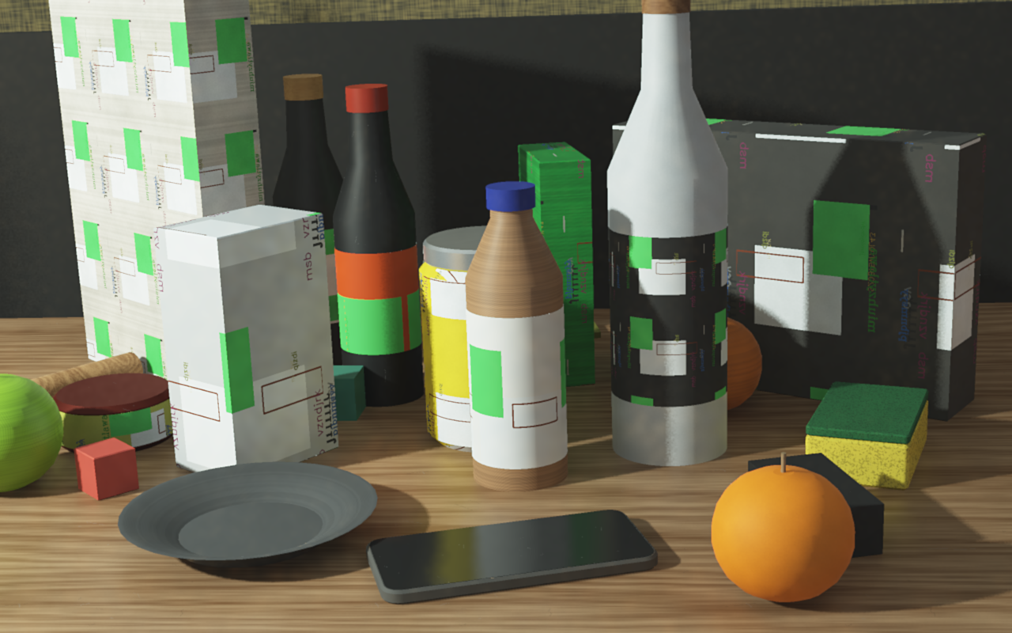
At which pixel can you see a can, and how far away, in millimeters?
(115,411), 1016 millimeters

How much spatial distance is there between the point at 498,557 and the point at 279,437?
221 mm

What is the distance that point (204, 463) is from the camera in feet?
3.204

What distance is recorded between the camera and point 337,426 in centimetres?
102.0

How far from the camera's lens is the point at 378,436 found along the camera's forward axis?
3.424ft

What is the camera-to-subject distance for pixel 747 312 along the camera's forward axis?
1.102 meters

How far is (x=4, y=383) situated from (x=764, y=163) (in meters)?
0.534

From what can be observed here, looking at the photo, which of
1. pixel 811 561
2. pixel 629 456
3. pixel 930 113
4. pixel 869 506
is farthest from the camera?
pixel 930 113

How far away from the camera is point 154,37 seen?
1077mm

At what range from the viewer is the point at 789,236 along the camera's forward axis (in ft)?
3.503

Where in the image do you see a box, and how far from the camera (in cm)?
[247, 337], 94.8 cm

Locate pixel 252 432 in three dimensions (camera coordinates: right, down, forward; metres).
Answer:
(-0.162, 0.074, 0.962)

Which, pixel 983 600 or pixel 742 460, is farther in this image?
pixel 742 460

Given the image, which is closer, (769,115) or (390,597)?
(390,597)

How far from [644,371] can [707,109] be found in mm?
550

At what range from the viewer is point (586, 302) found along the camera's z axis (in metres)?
1.122

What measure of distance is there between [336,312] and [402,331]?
106mm

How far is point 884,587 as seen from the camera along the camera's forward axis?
30.96 inches

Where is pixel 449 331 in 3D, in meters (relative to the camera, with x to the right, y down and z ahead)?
(-0.037, 0.010, 0.983)
